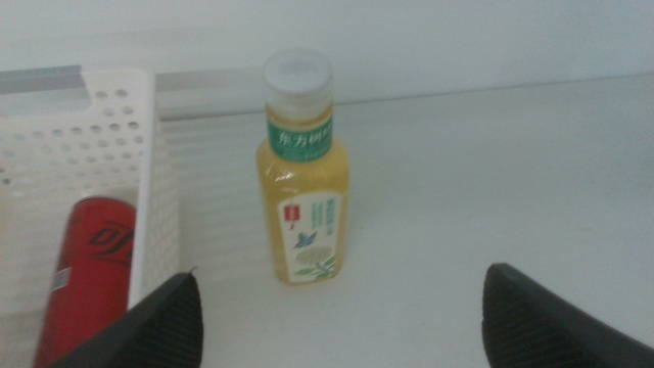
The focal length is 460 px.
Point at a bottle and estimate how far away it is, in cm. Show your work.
Location: (302, 167)
Opposite edges: (259, 172), (347, 158)
Size in the image = √((347 − 259)² + (172 − 158)²) = 89 px
Physical size ≈ 5.8 cm
Distance from the camera = focal length × physical size ÷ size in the image = 460 × 5.8 ÷ 89 = 30.0 cm
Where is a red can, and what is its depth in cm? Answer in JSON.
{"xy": [87, 303], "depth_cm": 30.4}
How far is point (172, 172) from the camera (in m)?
0.42
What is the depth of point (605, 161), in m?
0.50
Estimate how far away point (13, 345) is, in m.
0.35
